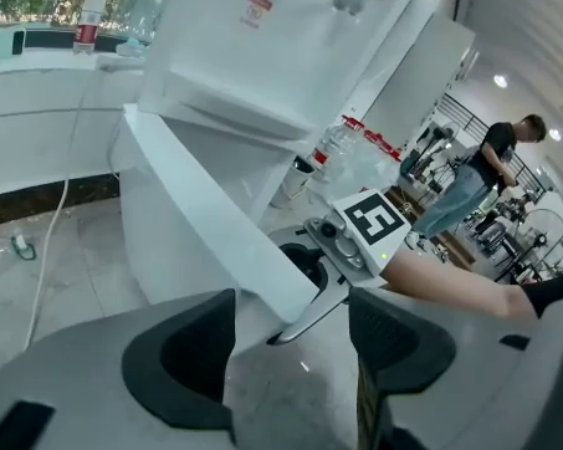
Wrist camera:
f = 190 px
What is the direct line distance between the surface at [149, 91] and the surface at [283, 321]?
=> About 26.9 centimetres, straight-line.
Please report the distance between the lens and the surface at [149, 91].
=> Somewhere near 16.2 centimetres.
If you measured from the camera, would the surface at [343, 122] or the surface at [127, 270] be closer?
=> The surface at [127, 270] is in front.
